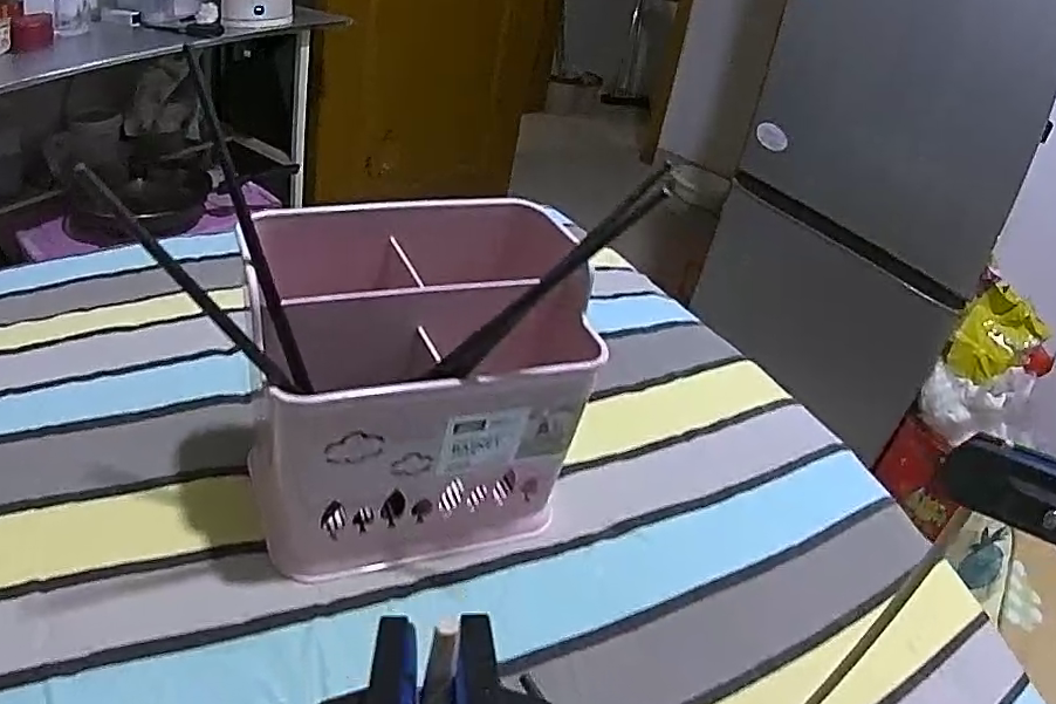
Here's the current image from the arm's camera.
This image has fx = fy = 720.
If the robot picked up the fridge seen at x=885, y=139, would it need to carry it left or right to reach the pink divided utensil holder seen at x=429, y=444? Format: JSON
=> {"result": "left"}
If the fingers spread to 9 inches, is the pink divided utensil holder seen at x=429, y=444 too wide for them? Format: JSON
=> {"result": false}
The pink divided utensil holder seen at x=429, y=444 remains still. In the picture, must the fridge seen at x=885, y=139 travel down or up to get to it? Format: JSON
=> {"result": "down"}
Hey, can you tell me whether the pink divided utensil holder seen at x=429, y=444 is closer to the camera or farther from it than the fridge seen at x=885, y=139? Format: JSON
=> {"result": "closer"}
